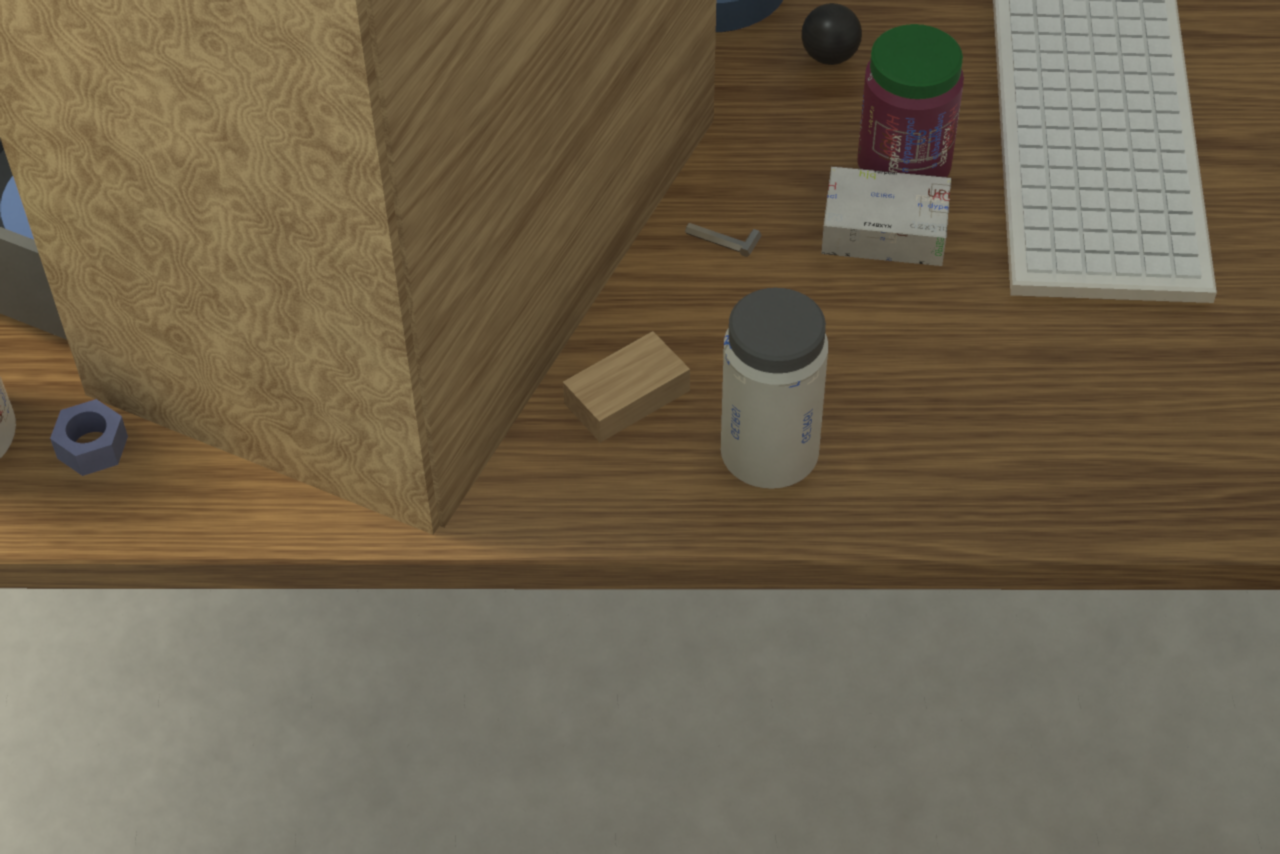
the surface at (600, 825) further than 5 m from cam
=> nope
I need the actual distance from the block seen at (626, 386) to the jar seen at (773, 387), not the on-screen one. Answer in m. Use a full sentence.
=> Taking depth into account, the block seen at (626, 386) and the jar seen at (773, 387) are 0.13 m apart.
Looking at this photo, what's the depth of the jar seen at (773, 387) (m)? Use a full sentence.
=> Measured from the camera, the jar seen at (773, 387) is 1.25 m away.
